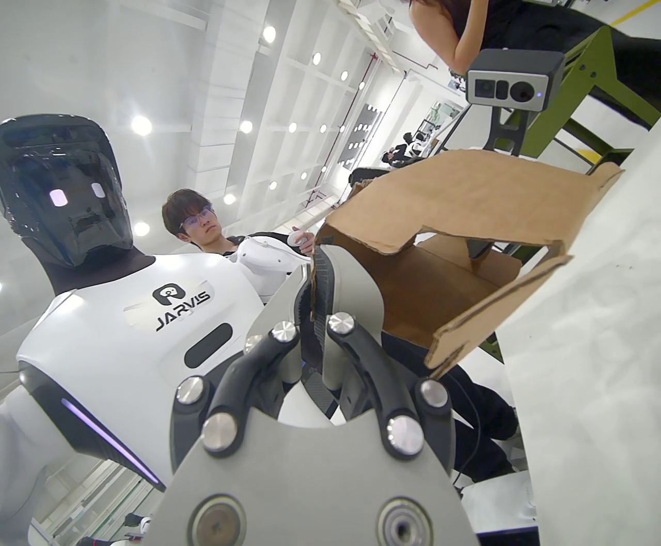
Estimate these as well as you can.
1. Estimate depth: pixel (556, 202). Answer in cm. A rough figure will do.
10 cm
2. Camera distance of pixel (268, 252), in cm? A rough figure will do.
51 cm
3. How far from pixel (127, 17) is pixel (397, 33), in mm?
5057 mm
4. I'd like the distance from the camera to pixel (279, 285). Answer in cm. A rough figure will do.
53 cm
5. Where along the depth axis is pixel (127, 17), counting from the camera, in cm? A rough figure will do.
196 cm
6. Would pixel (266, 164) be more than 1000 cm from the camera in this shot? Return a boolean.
false
